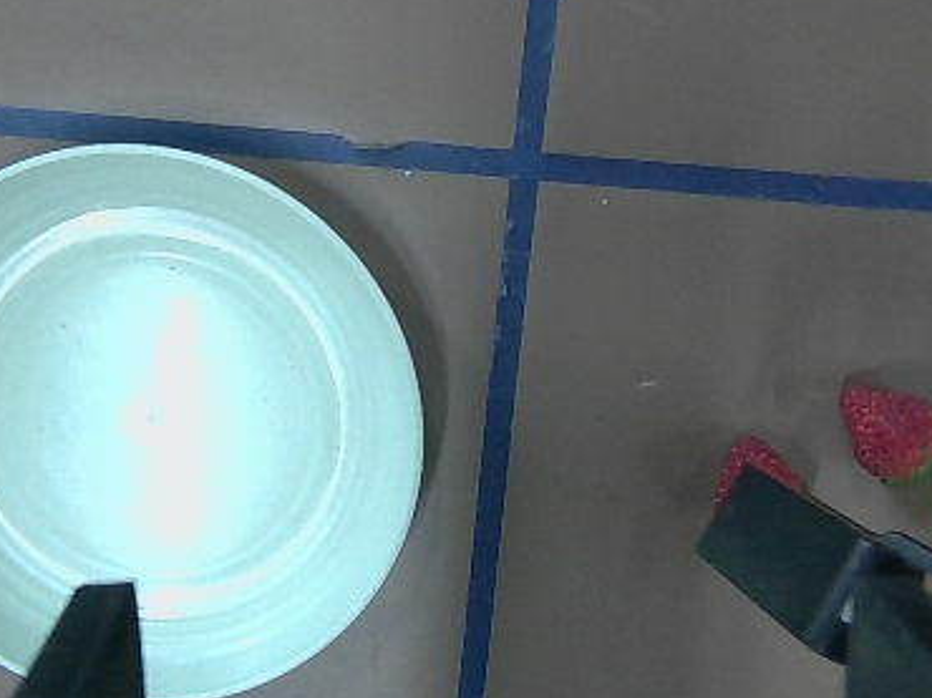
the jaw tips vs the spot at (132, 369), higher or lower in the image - lower
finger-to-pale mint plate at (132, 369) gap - 28.0 centimetres
